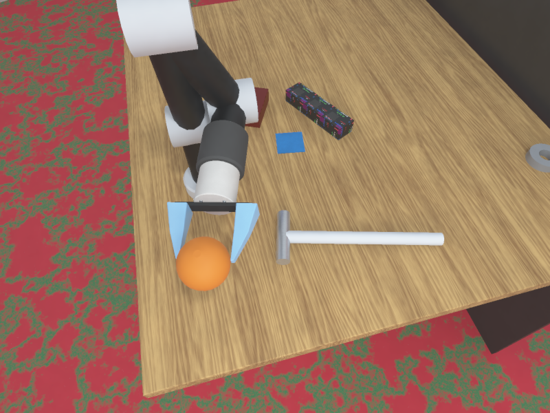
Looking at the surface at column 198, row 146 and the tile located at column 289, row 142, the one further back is the tile located at column 289, row 142.
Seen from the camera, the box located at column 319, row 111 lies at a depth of 92.1 centimeters.
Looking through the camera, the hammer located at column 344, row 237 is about 73.4 centimeters away.
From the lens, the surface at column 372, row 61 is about 109.2 centimeters away.
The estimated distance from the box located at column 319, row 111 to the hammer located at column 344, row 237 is 34.9 centimeters.
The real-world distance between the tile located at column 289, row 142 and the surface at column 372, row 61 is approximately 40.6 centimeters.
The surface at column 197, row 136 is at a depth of 67.3 centimeters.
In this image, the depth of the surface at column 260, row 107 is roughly 93.2 centimeters.
